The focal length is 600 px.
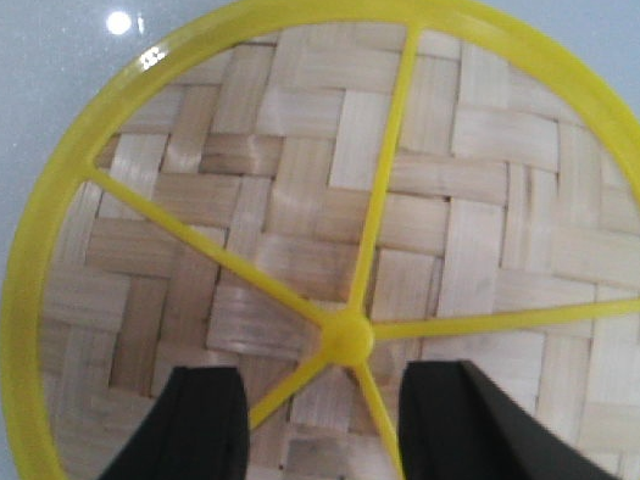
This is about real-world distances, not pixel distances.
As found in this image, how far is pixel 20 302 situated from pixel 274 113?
3.86 inches

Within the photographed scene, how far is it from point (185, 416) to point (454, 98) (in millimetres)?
129

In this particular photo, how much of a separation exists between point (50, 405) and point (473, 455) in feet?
0.460

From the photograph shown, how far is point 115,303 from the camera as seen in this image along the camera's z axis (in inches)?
7.02

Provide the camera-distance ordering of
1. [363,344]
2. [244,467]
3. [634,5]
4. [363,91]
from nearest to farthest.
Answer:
1. [244,467]
2. [363,344]
3. [363,91]
4. [634,5]

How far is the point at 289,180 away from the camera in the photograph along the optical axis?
0.177 metres

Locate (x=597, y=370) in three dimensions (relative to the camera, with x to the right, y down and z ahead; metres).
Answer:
(0.080, 0.038, 0.175)

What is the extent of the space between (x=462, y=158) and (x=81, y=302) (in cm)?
12.2

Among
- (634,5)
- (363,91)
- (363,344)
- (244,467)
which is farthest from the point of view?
(634,5)

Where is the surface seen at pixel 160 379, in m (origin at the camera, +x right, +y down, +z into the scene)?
(-0.046, 0.040, 0.171)

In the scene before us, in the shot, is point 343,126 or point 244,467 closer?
point 244,467

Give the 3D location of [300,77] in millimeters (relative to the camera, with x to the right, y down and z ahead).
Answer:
(-6, -50, 186)

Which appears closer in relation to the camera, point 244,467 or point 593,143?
point 244,467

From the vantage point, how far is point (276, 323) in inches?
6.58

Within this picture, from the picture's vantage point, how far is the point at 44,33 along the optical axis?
21.9 cm

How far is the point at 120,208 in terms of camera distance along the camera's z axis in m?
0.183

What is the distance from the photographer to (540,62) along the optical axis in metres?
0.191

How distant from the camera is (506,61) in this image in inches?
7.46

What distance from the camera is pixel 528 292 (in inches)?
6.77

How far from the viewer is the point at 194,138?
18.4 cm

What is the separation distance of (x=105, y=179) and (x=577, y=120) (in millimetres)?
147
